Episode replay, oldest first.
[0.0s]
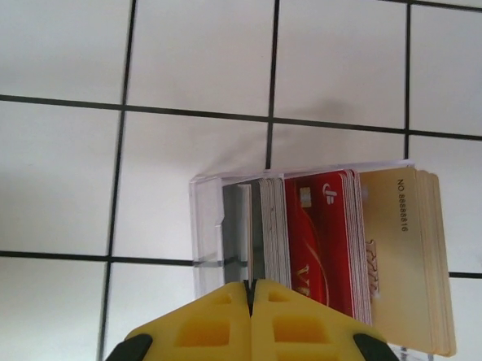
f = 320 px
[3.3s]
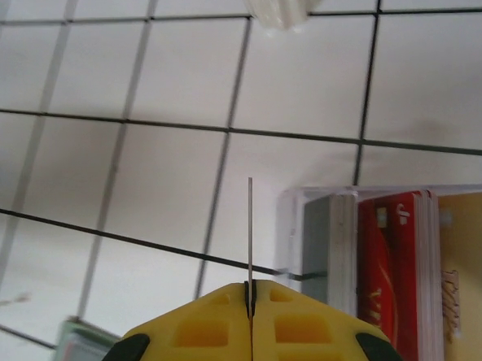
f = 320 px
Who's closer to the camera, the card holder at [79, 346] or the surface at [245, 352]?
The surface at [245, 352].
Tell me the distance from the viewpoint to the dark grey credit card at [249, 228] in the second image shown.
22.7 centimeters.
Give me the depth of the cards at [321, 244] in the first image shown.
16.4 centimeters.
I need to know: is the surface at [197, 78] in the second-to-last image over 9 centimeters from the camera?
Yes.
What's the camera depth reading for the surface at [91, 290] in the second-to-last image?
20.4 centimeters.
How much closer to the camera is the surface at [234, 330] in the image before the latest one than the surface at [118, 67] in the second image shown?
23.4 centimeters.
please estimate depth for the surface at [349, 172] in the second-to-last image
15.6 centimeters.
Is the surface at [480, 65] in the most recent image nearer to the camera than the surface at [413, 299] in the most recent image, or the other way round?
The surface at [413, 299] in the most recent image.
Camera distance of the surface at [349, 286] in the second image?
15.8 centimeters.
